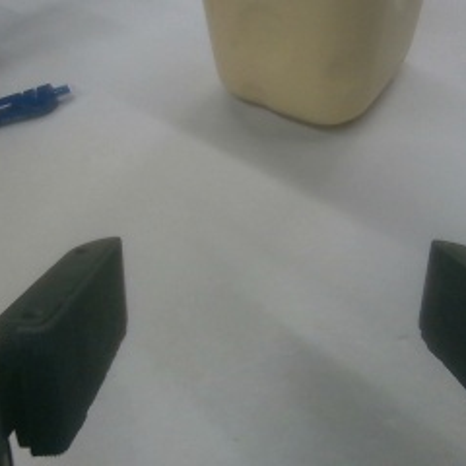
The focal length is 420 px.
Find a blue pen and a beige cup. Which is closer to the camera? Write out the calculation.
Blue pen: pixel (33, 101), depth ~ 23.5 cm
Beige cup: pixel (311, 53), depth ~ 17.1 cm
Depths: 17.1 < 23.5
Closer: beige cup
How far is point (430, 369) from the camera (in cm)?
14.0
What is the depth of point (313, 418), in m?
0.135
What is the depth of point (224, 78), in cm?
21.5
